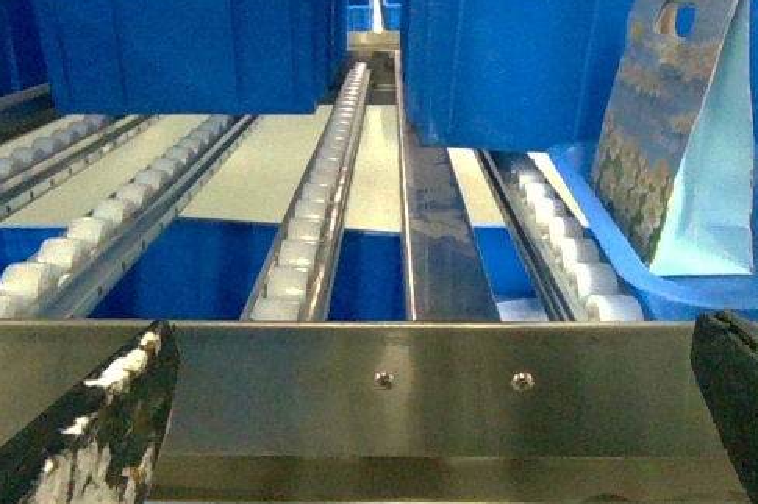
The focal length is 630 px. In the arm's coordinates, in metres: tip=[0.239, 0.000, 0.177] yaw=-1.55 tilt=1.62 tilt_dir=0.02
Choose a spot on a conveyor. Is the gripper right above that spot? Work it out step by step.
Conveyor: pixel (327, 200)
Going straight down, the gripper lands: below the picture
Error right in the picture ≈ -0.057 m
Error up in the picture ≈ 0.336 m
Picture right, in the arm's axes = (cos(yaw), sin(yaw)) = (cos(-1.55), sin(-1.55)) = (0.021, -1.000)
Picture up, in the arm's axes = (-sin(yaw), cos(yaw)) = (1.000, 0.021)
Move = error right · picture right + error up · picture up = -0.057 · (0.021, -1.000) + 0.336 · (1.000, 0.021) = (0.335, 0.064) m
Target = tip + move = (0.239, 0.000) + (0.335, 0.064) = (0.574, 0.064) m
Length of the move = √(0.335² + 0.064²) = 0.341 m
Lined up (within 0.02 m)? 0.341 ≥ 0.02, so no
